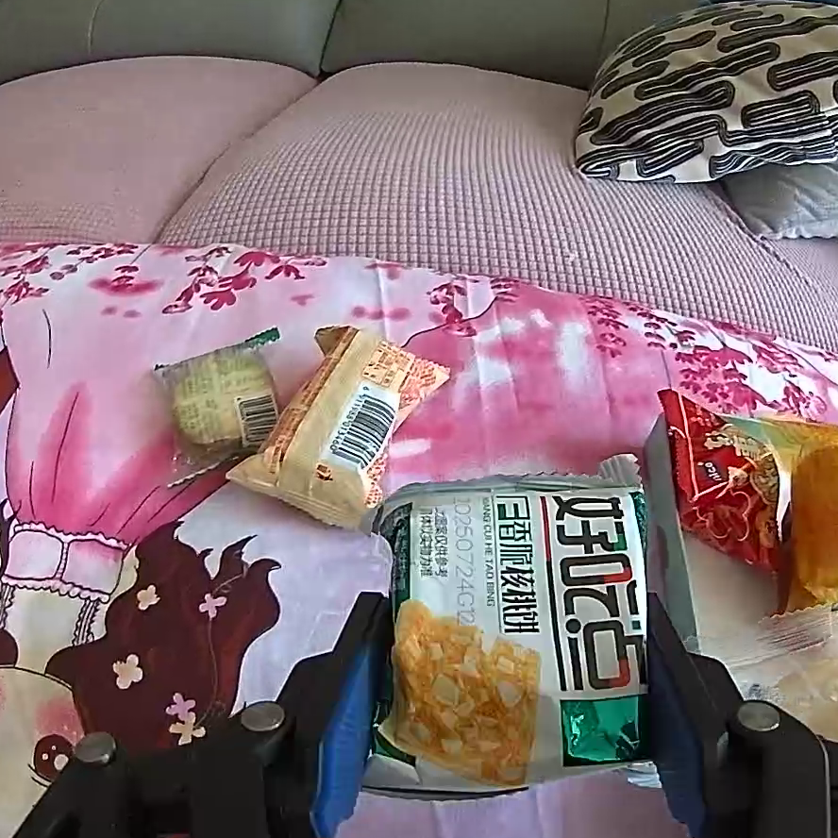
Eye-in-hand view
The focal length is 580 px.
- What's the grasp width for the green packet @ [518, 578]?
- Roughly 4.5 centimetres
- Which is more close to camera, the green packet @ [518, 578] or the pink blossom-print cloth @ [31, 497]?
- The green packet
